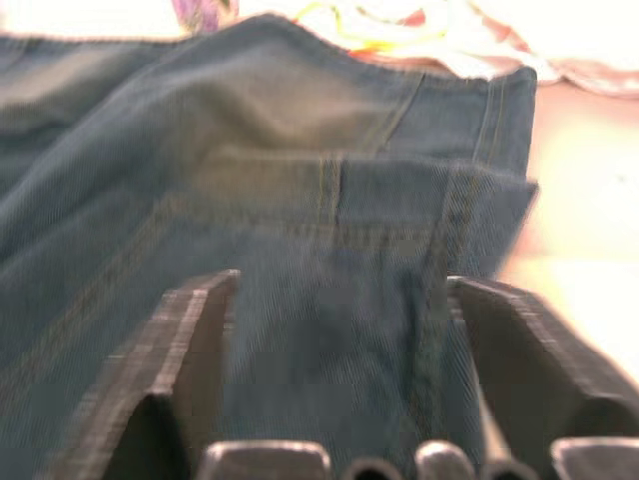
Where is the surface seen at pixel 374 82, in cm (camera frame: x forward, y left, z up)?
(29.8, -4.2, 11.8)

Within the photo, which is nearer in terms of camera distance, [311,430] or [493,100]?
[311,430]

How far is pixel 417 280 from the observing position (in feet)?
0.564

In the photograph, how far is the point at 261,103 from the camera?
0.882ft

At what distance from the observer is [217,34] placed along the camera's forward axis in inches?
12.34

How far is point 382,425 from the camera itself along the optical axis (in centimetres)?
12.7

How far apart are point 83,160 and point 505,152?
0.230 m

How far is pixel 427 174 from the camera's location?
21.3cm

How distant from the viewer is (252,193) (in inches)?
8.24

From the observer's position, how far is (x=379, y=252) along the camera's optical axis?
184 mm

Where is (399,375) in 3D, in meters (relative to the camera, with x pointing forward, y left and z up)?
(0.140, -0.029, -0.049)

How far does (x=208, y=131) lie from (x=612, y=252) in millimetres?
228

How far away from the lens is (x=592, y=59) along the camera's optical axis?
0.919ft

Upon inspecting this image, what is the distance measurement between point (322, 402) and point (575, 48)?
0.309 m

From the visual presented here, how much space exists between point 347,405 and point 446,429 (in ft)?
0.111

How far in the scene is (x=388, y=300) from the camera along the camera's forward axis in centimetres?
16.5

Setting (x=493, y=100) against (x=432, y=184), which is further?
(x=493, y=100)

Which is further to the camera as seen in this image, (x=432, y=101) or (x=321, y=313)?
(x=432, y=101)

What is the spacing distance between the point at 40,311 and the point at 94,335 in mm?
26

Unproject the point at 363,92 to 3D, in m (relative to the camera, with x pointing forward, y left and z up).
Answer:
(0.289, -0.033, 0.106)

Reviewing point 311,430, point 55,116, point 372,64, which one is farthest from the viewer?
point 372,64

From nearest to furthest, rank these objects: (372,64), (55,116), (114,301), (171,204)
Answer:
(114,301)
(171,204)
(55,116)
(372,64)

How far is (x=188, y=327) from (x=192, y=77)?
9.57 inches
